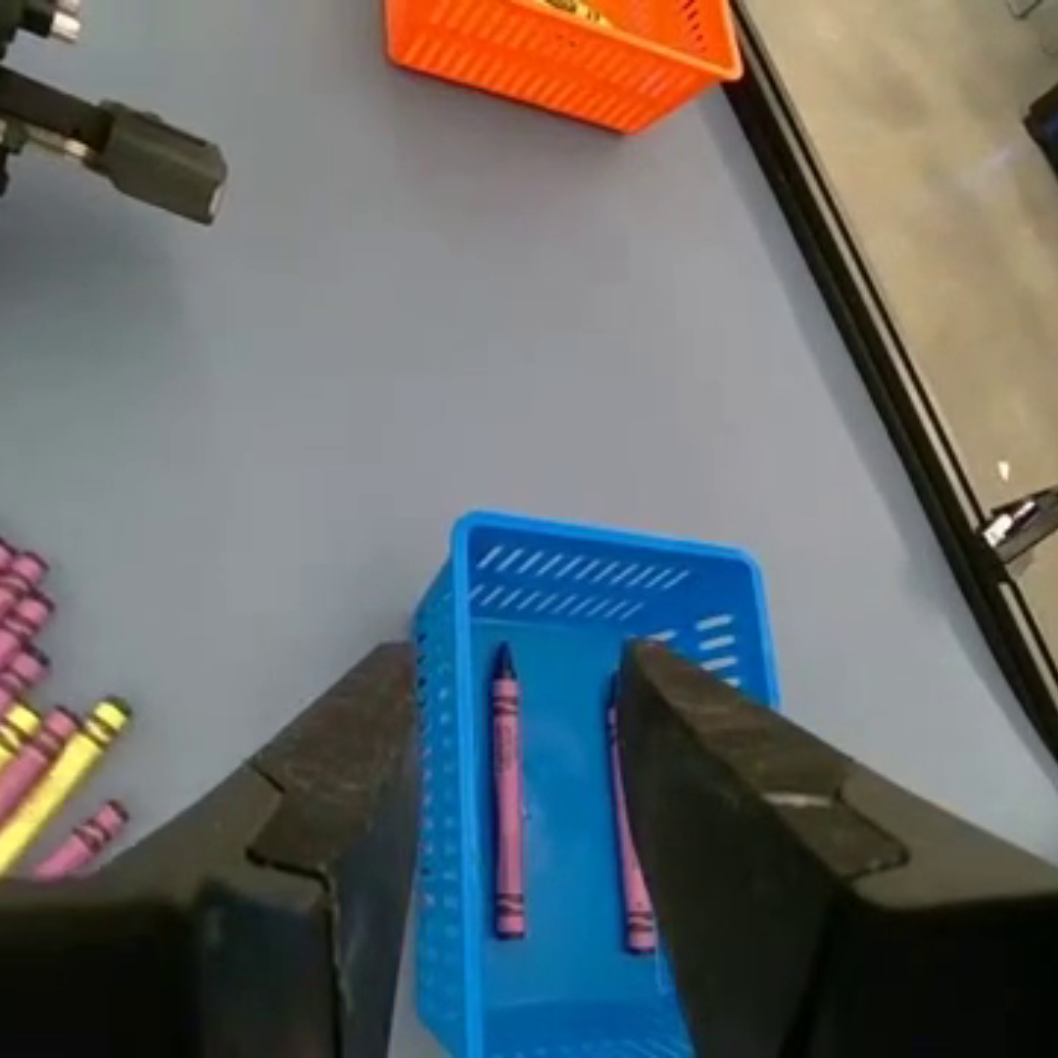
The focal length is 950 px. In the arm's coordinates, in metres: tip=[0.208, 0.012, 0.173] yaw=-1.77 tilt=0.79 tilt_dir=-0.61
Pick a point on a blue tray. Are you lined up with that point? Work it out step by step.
Blue tray: pixel (595, 733)
Spot straight below the gripper: (233, 797)
Error right in the image ≈ 0.125 m
Error up in the image ≈ 0.024 m
Image right, in the arm's axes = (cos(yaw), sin(yaw)) = (cos(-1.77), sin(-1.77)) = (-0.198, -0.980)
Image up, in the arm's axes = (-sin(yaw), cos(yaw)) = (0.980, -0.198)
Move = error right × image right + error up × image up = 0.125 × (-0.198, -0.980) + 0.024 × (0.980, -0.198) = (-0.001, -0.127) m
Goal = tip + move = (0.208, 0.012) + (-0.001, -0.127) = (0.207, -0.115) m
Distance to move = √((-0.001)² + (-0.127)²) = 0.127 m
Lined up (within 0.02 m)? 0.127 ≥ 0.02, so no
